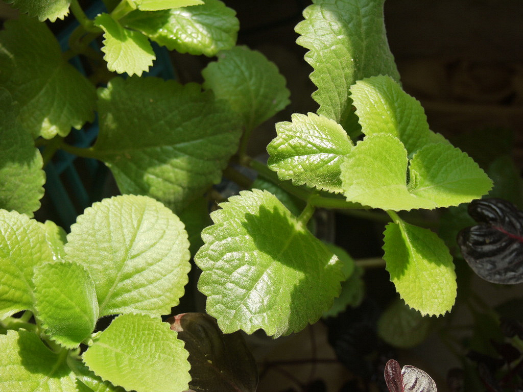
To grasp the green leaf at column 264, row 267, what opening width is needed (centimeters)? My estimate is 5.8 cm.
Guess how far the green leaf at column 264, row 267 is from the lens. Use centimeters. I'd say 29.2 cm.
